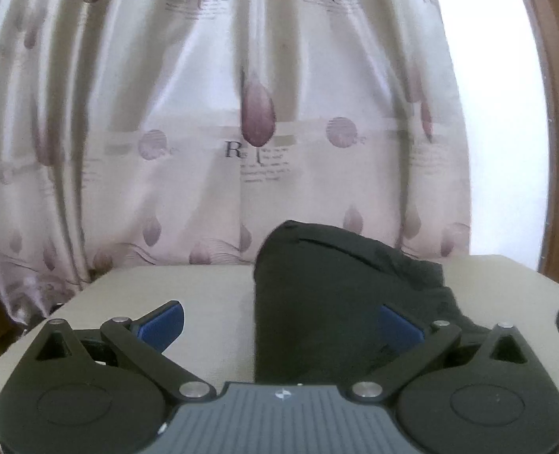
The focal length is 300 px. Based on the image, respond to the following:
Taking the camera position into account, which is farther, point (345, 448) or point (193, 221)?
point (193, 221)

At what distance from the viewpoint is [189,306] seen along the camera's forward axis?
0.51 m

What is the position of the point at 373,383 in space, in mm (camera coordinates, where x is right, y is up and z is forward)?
(22, -37, 61)

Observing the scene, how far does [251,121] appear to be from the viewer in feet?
1.95

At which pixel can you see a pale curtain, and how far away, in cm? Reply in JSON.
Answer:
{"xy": [246, 128], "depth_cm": 59.8}

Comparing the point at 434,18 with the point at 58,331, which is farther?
the point at 434,18

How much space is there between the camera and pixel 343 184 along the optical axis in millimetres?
712

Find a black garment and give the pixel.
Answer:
[325,286]

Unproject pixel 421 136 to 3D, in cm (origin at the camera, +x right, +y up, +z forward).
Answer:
(34.3, 22.1, 63.6)

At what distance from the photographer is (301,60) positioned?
59.9cm

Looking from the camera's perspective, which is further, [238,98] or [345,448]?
[238,98]

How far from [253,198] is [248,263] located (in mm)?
170

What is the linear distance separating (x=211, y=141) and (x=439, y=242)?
672 millimetres

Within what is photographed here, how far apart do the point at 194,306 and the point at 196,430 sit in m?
0.49

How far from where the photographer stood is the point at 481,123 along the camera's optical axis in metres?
0.71

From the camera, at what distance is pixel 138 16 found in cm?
52.6

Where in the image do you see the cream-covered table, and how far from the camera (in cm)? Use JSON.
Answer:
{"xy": [191, 286], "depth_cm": 59.3}

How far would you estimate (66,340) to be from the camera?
0.07 meters

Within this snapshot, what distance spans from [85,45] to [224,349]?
0.76m

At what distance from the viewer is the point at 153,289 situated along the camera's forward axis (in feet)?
1.91
